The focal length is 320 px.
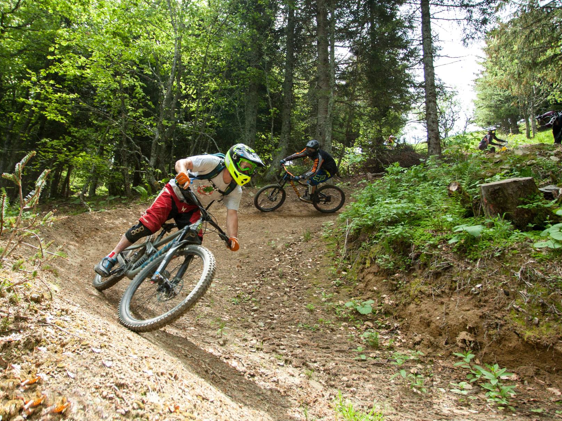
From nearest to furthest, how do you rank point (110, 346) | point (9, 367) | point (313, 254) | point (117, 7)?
1. point (9, 367)
2. point (110, 346)
3. point (313, 254)
4. point (117, 7)

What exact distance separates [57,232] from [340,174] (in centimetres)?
1359

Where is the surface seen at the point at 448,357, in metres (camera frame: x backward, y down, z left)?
(-3.61, 1.64, -1.87)

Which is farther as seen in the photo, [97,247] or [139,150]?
[139,150]

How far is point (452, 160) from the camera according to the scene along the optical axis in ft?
28.1

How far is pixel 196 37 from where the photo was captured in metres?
11.4

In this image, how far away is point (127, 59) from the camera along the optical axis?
33.8 ft

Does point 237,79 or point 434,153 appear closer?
point 434,153

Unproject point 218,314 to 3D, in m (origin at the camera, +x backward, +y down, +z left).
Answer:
(-4.71, 1.55, 0.94)

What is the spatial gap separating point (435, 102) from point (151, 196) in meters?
10.7

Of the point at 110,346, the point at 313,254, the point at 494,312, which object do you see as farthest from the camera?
the point at 313,254

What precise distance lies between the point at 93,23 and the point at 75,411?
13142mm

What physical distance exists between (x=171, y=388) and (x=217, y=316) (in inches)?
95.6

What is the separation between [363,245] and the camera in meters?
5.93

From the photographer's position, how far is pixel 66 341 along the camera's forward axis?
2.22m

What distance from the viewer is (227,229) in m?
4.16

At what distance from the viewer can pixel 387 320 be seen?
4.47 m

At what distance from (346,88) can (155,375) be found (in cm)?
1597

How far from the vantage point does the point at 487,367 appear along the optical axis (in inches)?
132

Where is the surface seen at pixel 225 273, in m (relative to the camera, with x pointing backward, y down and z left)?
(-6.38, 1.27, 1.12)

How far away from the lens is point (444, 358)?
3.62 meters

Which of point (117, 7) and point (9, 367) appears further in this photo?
point (117, 7)

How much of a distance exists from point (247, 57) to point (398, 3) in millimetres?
7286
